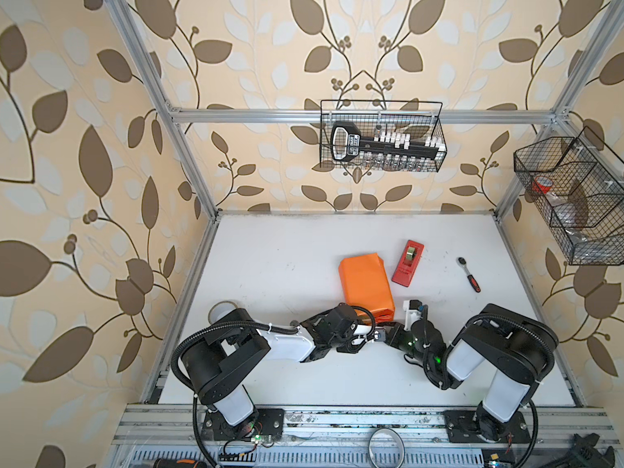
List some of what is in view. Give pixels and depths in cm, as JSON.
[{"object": "socket set black rail", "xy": [388, 150], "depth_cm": 85.5}, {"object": "aluminium front rail", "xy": [153, 437], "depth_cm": 74.0}, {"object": "black adjustable wrench", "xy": [584, 453], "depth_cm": 70.7}, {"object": "ratchet wrench red handle", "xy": [461, 261], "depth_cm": 106.0}, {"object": "metal ring", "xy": [386, 446], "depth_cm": 72.9}]
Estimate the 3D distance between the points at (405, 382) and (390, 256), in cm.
41.9
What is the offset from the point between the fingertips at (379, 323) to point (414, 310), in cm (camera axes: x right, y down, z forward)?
8.6, -5.7, -8.1
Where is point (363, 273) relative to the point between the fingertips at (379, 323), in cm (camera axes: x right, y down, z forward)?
-4.4, -14.8, 5.7
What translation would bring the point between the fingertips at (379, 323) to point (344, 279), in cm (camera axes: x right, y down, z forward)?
-10.5, -12.9, 4.0
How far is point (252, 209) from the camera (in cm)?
125.8
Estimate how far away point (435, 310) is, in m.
0.96
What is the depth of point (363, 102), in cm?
91.5
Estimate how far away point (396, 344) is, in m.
0.82
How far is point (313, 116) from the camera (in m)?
0.92
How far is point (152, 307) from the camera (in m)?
0.89
